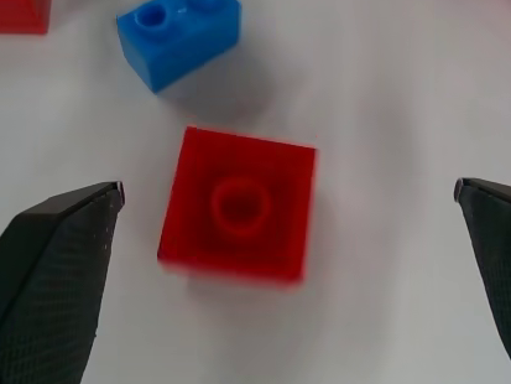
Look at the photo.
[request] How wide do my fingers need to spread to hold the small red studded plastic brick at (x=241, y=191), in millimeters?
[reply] I'd say 37 millimeters.
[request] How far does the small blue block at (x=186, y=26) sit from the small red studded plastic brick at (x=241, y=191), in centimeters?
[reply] Around 5.3 centimeters, point to point.
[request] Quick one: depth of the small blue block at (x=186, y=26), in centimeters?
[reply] It's roughly 14.6 centimeters from the lens.
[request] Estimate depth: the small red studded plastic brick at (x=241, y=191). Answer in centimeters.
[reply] Somewhere near 13.3 centimeters.
